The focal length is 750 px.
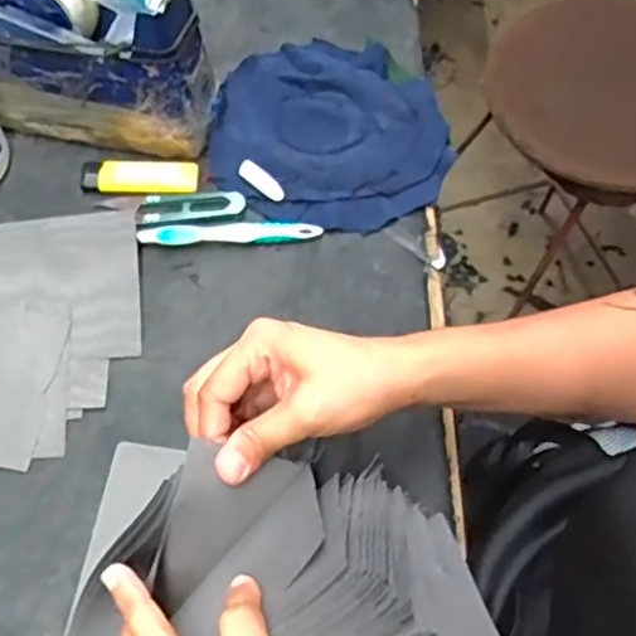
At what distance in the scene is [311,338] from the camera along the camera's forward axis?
375 millimetres

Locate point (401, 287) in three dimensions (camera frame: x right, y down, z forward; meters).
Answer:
(0.053, -0.020, 0.498)

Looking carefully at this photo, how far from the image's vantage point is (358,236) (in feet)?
1.69

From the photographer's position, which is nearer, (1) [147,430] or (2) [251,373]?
(2) [251,373]

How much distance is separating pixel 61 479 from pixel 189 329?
0.398ft

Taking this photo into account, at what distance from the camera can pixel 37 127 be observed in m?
0.53

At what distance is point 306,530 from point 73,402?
0.590 feet

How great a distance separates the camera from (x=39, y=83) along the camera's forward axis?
49.2cm

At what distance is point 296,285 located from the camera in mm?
498

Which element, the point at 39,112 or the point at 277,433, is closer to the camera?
the point at 277,433

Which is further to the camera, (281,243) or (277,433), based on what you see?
(281,243)

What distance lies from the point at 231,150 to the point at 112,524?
26.5cm

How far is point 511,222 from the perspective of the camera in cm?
152.2

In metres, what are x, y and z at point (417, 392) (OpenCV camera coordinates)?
(0.048, 0.037, 0.378)

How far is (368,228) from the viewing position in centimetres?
51.9

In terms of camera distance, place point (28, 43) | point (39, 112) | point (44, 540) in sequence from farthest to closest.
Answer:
point (39, 112) → point (28, 43) → point (44, 540)

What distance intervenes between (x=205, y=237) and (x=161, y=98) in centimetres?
9.5

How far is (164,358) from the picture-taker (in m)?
0.47

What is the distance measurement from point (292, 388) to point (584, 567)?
158 millimetres

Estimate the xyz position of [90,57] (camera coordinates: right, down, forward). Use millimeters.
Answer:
(-146, -166, 467)

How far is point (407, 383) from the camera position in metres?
0.37

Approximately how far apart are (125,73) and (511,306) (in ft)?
3.57

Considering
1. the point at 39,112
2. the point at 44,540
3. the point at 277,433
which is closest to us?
the point at 277,433
